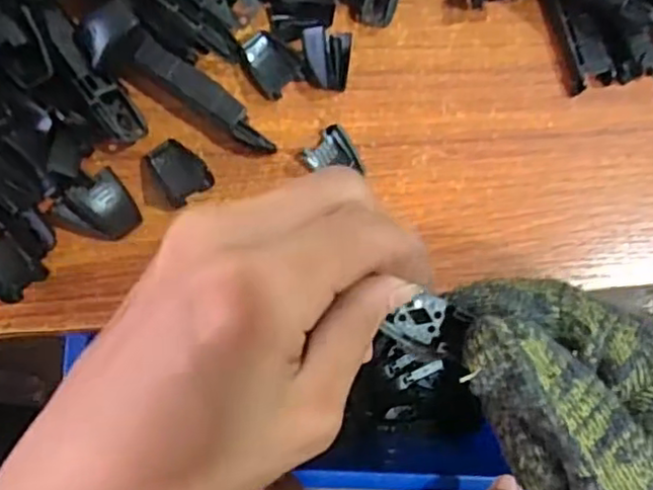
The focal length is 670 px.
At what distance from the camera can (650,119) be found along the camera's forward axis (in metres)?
0.278

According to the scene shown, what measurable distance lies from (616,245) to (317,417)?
0.167 metres

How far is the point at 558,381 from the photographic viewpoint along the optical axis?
7.60 inches

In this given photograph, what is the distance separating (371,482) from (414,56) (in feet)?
1.245

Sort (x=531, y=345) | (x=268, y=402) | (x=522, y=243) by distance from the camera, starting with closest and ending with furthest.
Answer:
(x=268, y=402), (x=531, y=345), (x=522, y=243)

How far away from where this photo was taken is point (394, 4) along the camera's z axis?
0.900ft

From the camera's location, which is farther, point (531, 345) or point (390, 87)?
point (390, 87)

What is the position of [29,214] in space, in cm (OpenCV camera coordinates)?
(-10.4, -0.9, 25.6)

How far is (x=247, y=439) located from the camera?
0.517ft

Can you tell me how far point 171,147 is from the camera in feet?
0.884

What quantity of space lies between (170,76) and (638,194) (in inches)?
7.53

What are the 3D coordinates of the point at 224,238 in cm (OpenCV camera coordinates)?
(-2.2, -0.1, 15.4)

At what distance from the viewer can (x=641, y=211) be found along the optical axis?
273 millimetres

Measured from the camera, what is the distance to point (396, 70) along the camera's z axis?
0.279 meters

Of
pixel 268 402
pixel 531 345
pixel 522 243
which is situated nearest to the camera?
pixel 268 402

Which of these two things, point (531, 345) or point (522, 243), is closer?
point (531, 345)

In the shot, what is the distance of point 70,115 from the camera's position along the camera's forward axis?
25.5cm

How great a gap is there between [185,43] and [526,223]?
14.8 cm

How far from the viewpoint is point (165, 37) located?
262 mm

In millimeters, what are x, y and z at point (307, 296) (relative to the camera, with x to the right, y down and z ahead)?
(-4, 12, 153)

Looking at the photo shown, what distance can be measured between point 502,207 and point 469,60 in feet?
0.202

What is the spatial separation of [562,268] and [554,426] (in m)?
0.096

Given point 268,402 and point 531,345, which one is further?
point 531,345
